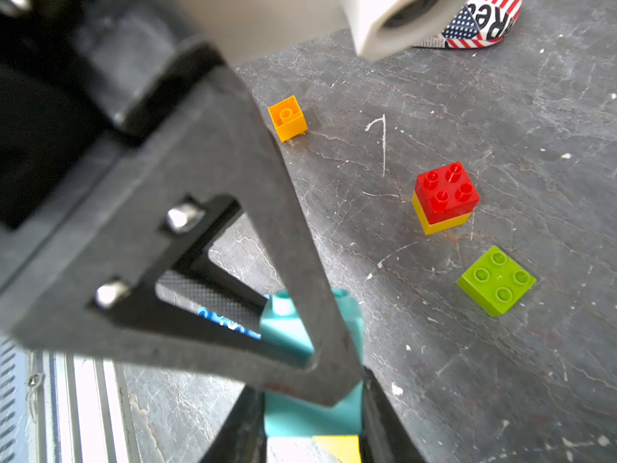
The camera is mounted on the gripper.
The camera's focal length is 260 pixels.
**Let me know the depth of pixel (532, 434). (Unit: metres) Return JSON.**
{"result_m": 0.152}

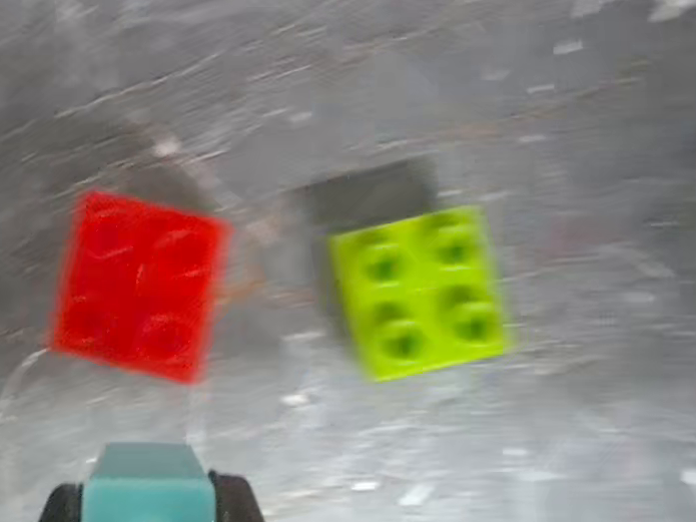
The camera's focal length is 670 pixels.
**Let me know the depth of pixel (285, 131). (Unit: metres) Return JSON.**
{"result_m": 0.177}

